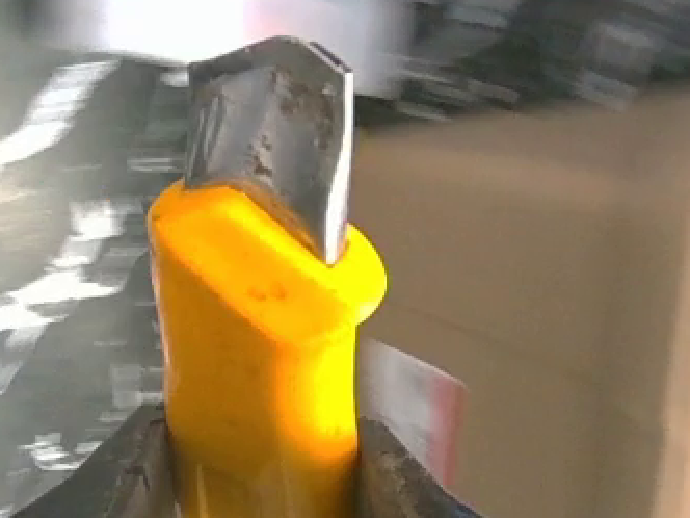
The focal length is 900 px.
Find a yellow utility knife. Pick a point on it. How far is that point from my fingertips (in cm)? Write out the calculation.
Where the fingertips would meet: pixel (262, 434), depth ≈ 14.9 cm
Yellow utility knife: pixel (264, 265), depth ≈ 11.2 cm
Ahead = object depth − fingertip depth = 11.2 − 14.9 = -3.7 cm
Right of the fingertips ≈ 0.1 cm
Down from the fingertips ≈ -2.5 cm
Distance = √(ahead² + right² + down²) = √((-3.7)² + 0.1² + (-2.5)²) = 4.5 cm
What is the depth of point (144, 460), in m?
0.117
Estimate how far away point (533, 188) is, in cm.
26.5
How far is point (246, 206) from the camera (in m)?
0.114
